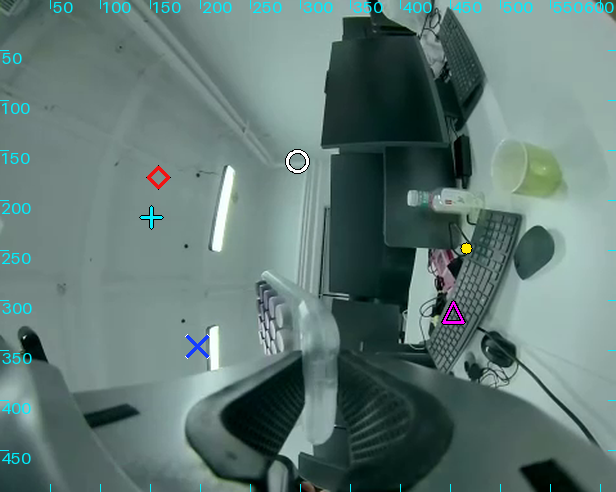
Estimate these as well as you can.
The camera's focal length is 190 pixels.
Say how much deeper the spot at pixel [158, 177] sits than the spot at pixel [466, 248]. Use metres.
About 1.58m
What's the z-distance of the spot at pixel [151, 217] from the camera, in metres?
About 2.00m
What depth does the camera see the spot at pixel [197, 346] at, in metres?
About 2.54m
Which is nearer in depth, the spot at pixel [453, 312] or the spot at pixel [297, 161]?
The spot at pixel [453, 312]
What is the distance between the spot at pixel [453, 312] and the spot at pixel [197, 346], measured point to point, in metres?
About 3.25m
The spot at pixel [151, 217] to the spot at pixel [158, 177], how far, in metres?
About 0.49m
